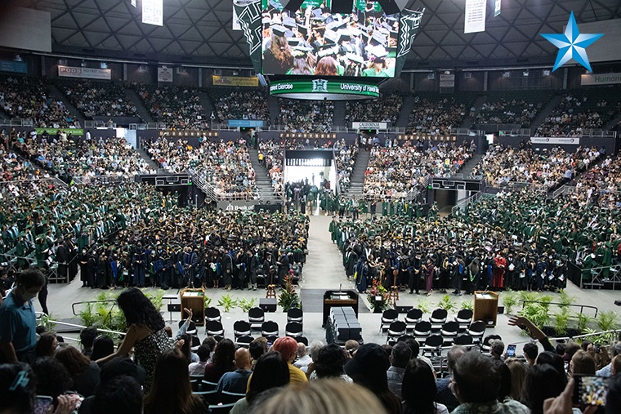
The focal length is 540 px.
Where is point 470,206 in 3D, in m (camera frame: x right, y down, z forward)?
(9.84, -0.05, 33.56)

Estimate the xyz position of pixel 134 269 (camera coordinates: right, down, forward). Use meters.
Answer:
(-6.11, 2.18, 18.92)

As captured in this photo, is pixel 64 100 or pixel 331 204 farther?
pixel 64 100

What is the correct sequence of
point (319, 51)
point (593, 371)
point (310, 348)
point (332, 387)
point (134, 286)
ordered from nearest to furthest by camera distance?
point (332, 387), point (593, 371), point (310, 348), point (134, 286), point (319, 51)

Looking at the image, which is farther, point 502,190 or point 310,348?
point 502,190

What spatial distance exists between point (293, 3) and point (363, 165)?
20142 mm

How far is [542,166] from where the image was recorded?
125 feet

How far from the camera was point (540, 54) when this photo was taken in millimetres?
46938

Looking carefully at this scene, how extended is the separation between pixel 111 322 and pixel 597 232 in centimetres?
1923

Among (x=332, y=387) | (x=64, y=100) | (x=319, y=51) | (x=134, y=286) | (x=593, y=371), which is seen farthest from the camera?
(x=64, y=100)

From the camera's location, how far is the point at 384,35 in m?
31.9

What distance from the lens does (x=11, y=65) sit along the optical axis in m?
43.1

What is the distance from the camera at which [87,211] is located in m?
24.8

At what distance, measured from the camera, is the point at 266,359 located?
13.1ft

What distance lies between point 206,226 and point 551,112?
114 ft

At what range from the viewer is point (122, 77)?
4988 centimetres

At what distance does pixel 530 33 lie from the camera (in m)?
46.2

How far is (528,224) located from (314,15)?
16340 millimetres

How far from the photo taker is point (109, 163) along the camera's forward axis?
121 ft

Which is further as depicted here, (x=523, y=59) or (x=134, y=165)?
(x=523, y=59)

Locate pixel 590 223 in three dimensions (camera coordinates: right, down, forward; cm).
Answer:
(1278, 75, 2489)

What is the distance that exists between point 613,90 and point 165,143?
119ft

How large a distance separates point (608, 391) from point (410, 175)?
38.8 meters
